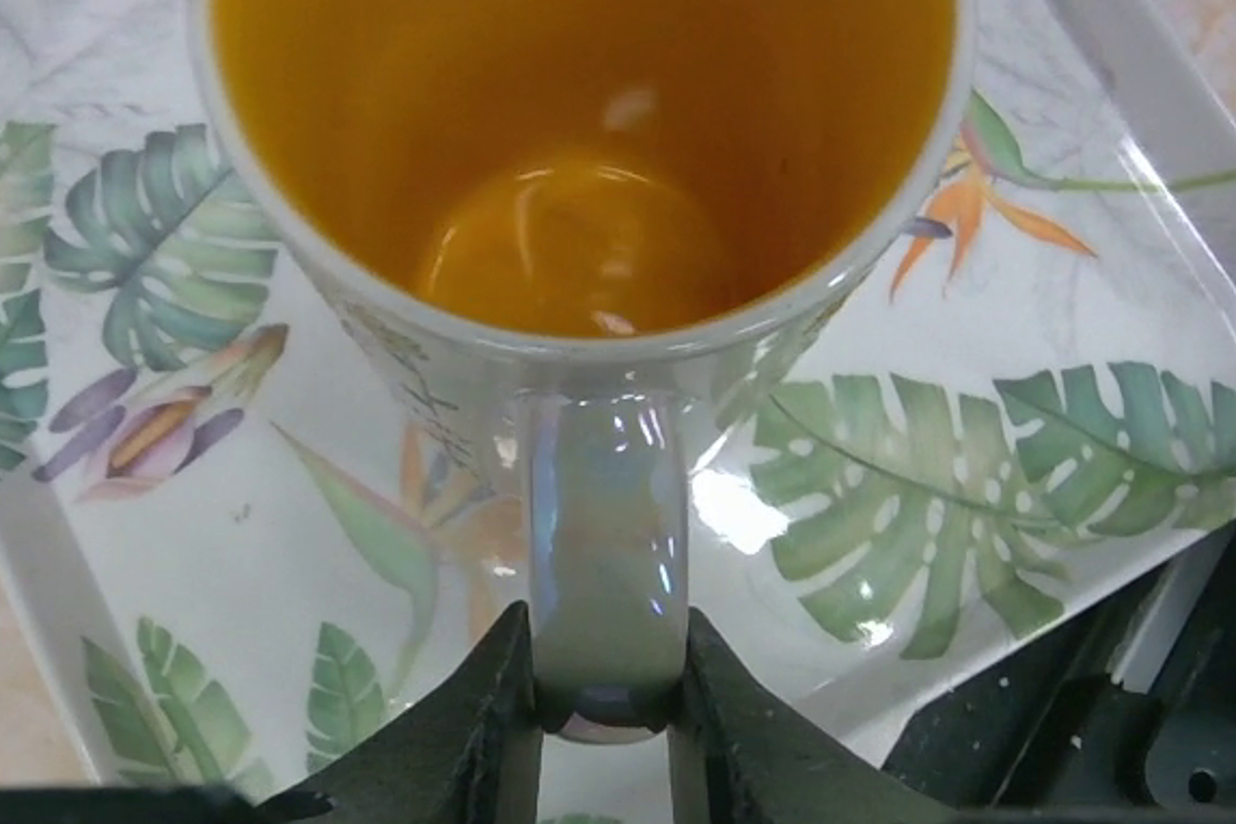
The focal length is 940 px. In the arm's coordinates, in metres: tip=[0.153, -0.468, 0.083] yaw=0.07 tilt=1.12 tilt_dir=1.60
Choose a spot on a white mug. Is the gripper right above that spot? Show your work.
White mug: at (579, 421)
Where the gripper would land: (604, 630)
Error right in the picture ≈ -0.007 m
Error up in the picture ≈ 0.020 m
Picture right, in the arm's axes = (cos(yaw), sin(yaw)) = (cos(0.07), sin(0.07)) = (0.998, 0.070)
Picture up, in the arm's axes = (-sin(yaw), cos(yaw)) = (-0.070, 0.998)
Move = error right × picture right + error up × picture up = -0.007 × (0.998, 0.070) + 0.020 × (-0.070, 0.998) = (-0.008, 0.019) m
Goal = tip + move = (0.153, -0.468) + (-0.008, 0.019) = (0.145, -0.449) m
Length of the move = √((-0.008)² + 0.019²) = 0.021 m
Lined up (within 0.02 m)? 0.021 ≥ 0.02, so no
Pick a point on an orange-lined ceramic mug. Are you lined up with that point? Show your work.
Orange-lined ceramic mug: at (592, 184)
Where the gripper would land: (604, 630)
Error right in the picture ≈ -0.002 m
Error up in the picture ≈ 0.087 m
Picture right, in the arm's axes = (cos(yaw), sin(yaw)) = (cos(0.07), sin(0.07)) = (0.998, 0.070)
Picture up, in the arm's axes = (-sin(yaw), cos(yaw)) = (-0.070, 0.998)
Move = error right × picture right + error up × picture up = -0.002 × (0.998, 0.070) + 0.087 × (-0.070, 0.998) = (-0.008, 0.087) m
Goal = tip + move = (0.153, -0.468) + (-0.008, 0.087) = (0.145, -0.381) m
Length of the move = √((-0.008)² + 0.087²) = 0.087 m
Lined up (within 0.02 m)? 0.087 ≥ 0.02, so no
